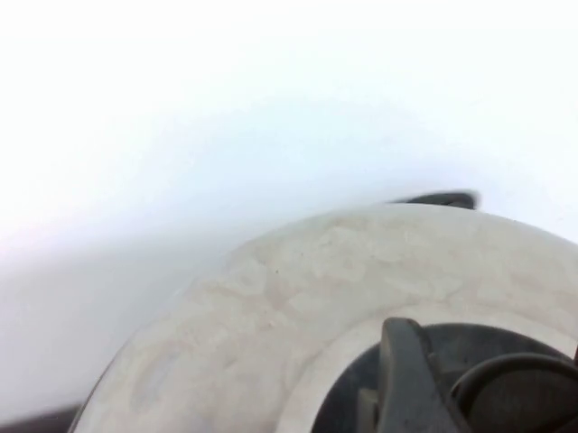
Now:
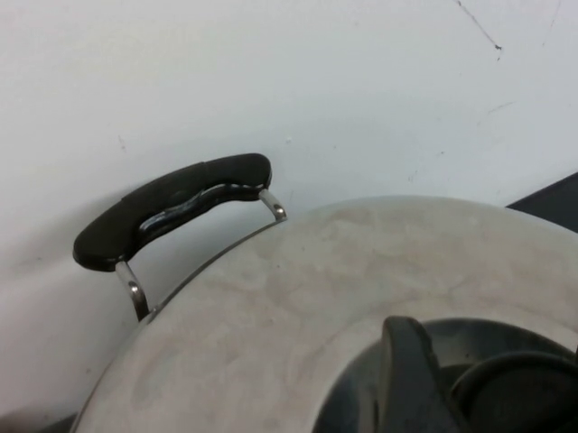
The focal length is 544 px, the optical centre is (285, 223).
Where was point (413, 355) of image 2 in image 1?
on the gripper
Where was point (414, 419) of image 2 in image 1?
on the gripper
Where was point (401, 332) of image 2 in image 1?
on the gripper
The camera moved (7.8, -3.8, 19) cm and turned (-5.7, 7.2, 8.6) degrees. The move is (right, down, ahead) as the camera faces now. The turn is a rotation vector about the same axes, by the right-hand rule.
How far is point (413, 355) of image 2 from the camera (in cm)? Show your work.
In image 1: it moves with the camera, so can't triangulate
Depth ≈ 9.2 cm
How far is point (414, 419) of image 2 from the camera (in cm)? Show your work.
In image 1: it moves with the camera, so can't triangulate
Depth ≈ 7.4 cm
